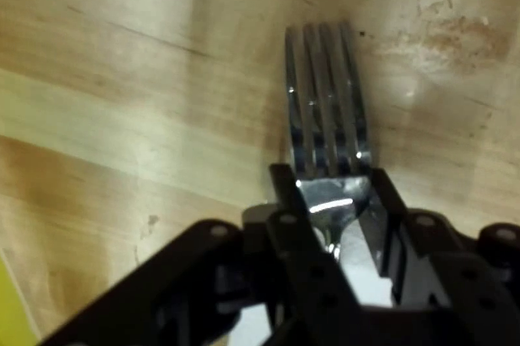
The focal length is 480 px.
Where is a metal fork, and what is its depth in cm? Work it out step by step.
Position in the image: (327, 120)
Edge pixels: (291, 143), (366, 138)
Span in pixels = √((366 - 291)² + (143 - 138)²) = 75 px
Physical span ≈ 2.5 cm
Depth = focal length · physical span / span in pixels = 480 · 2.5 / 75 = 16.0 cm
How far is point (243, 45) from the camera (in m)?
0.165
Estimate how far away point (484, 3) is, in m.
0.153
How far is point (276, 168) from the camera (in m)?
0.164
